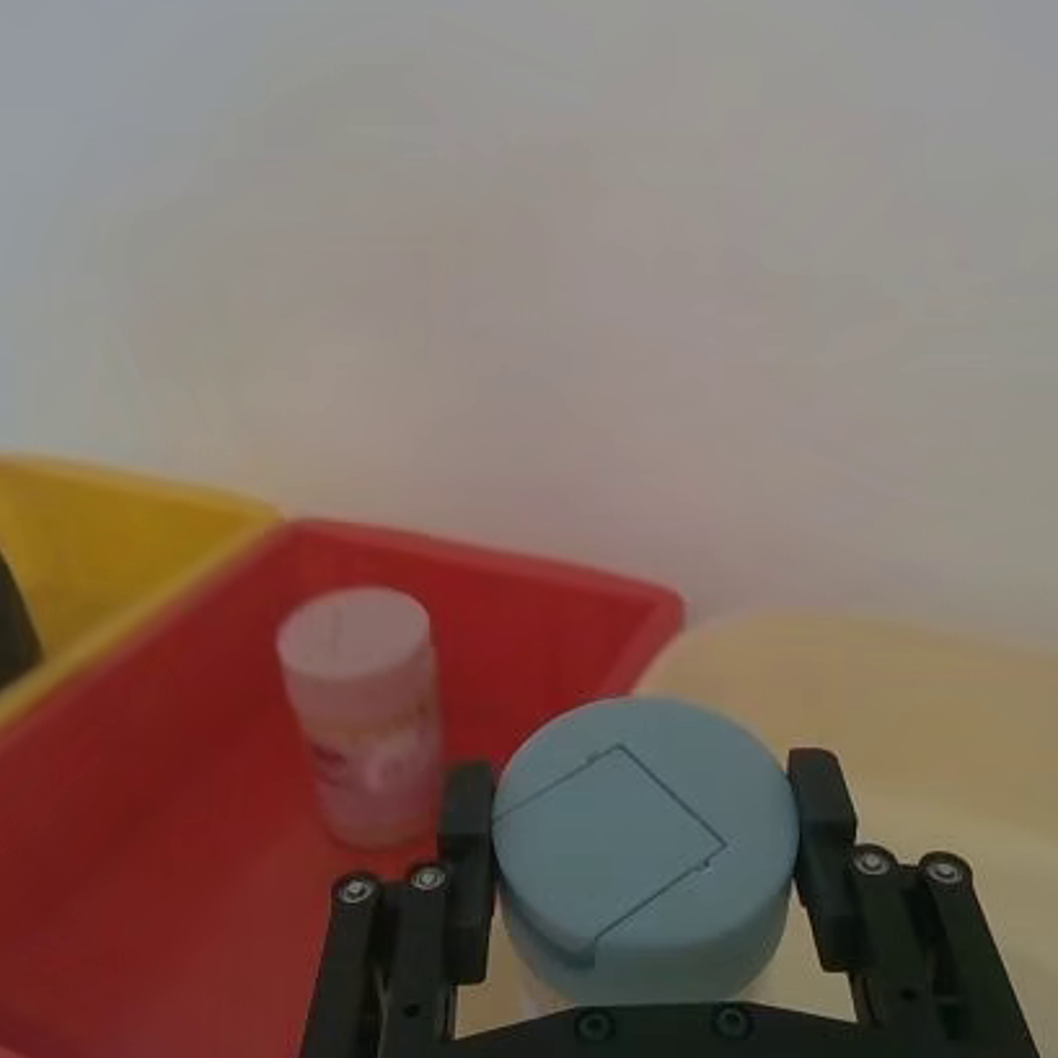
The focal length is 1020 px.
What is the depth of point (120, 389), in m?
0.541
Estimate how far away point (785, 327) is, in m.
0.380
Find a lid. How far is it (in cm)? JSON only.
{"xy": [635, 849], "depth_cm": 15.7}
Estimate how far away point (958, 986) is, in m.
0.130
